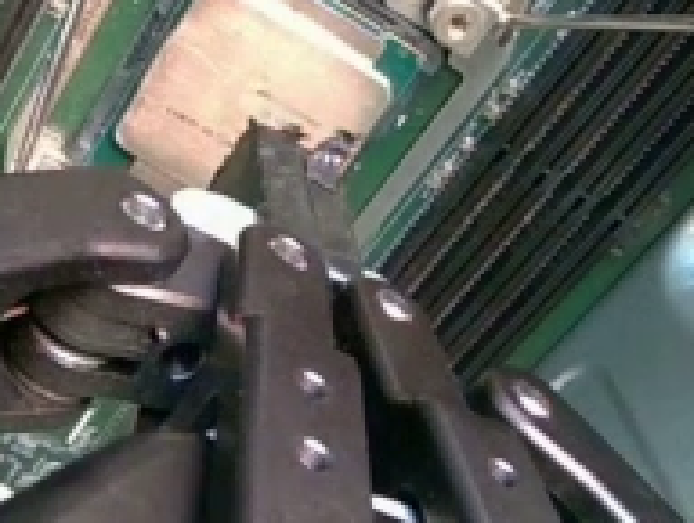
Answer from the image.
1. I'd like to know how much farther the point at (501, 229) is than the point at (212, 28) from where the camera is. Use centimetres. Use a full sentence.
Measured from the camera, the point at (501, 229) sits behind the point at (212, 28) by 3.4cm.
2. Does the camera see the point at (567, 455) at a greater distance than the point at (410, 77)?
nope
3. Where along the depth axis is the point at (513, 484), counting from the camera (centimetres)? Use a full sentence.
The camera is separated from the point at (513, 484) by 9.6cm.
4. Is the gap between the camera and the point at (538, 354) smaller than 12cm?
nope
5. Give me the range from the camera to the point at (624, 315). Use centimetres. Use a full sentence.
As far as I can tell, the point at (624, 315) is 21.9cm from the camera.
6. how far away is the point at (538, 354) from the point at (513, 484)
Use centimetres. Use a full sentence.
The point at (513, 484) and the point at (538, 354) are 13.7cm apart.
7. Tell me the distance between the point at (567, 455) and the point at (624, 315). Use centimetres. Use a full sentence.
The 3D distance between the point at (567, 455) and the point at (624, 315) comes to 11.1cm.
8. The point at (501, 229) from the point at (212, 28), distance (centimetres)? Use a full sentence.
Measured point to point, the point at (501, 229) and the point at (212, 28) are 7.5cm apart.
